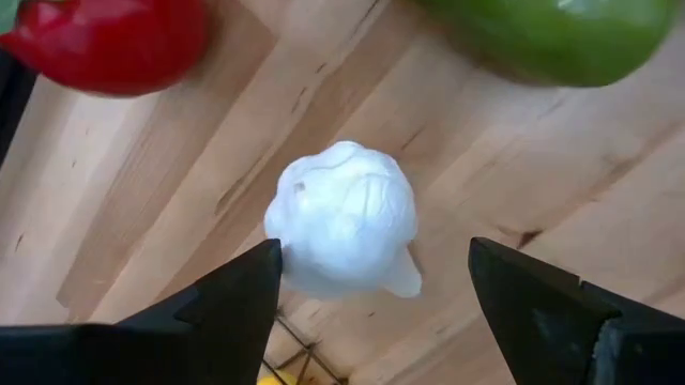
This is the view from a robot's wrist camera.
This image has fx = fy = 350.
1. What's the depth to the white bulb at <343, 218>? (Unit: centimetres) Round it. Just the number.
11
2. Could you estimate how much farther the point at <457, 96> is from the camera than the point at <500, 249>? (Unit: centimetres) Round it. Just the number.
4
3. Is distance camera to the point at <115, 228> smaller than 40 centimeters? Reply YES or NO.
YES
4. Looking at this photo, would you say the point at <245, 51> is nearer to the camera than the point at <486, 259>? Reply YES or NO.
NO
